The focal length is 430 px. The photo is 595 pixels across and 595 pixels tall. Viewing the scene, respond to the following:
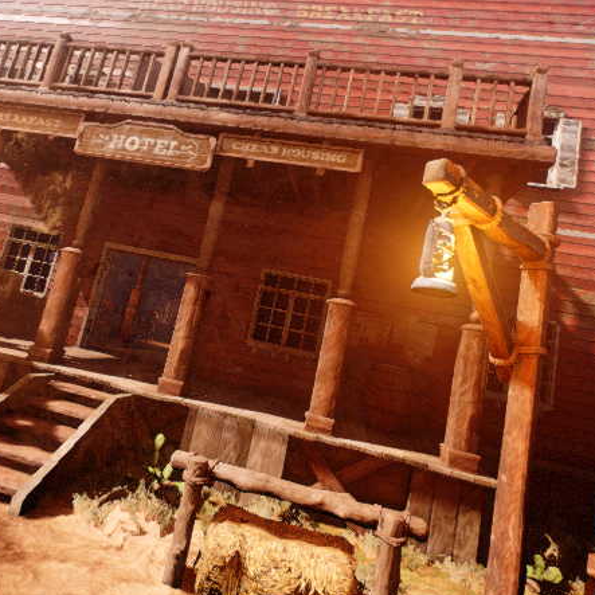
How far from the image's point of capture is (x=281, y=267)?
28.2ft

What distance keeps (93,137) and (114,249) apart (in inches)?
138

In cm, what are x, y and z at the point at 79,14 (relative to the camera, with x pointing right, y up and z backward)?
(-553, 718, -995)

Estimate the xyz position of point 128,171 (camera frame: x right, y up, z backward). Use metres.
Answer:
(-3.49, 2.60, -8.38)

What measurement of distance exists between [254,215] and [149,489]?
5.53 meters

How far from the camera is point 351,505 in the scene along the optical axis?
3.38 metres

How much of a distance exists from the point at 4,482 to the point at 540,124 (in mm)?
6976

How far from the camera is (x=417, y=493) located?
520cm

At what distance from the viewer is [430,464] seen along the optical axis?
5.13 m

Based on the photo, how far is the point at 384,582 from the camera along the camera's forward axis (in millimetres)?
3165

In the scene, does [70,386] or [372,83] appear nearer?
[70,386]

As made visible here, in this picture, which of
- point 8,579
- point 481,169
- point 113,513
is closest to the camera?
point 8,579

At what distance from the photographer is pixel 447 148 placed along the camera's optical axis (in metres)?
5.28

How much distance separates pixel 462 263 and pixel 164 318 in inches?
771

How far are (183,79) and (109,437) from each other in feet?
16.2

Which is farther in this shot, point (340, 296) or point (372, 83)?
point (372, 83)

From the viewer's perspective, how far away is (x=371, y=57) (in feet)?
29.8

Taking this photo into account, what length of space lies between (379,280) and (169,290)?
49.4 ft

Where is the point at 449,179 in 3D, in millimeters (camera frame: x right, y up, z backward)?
(807, 646, -2362)

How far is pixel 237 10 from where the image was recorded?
9567 millimetres

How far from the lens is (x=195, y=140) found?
560 cm

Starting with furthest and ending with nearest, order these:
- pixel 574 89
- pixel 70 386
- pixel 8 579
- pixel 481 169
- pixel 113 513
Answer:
pixel 574 89
pixel 481 169
pixel 70 386
pixel 113 513
pixel 8 579

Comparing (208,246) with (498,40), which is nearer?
(208,246)
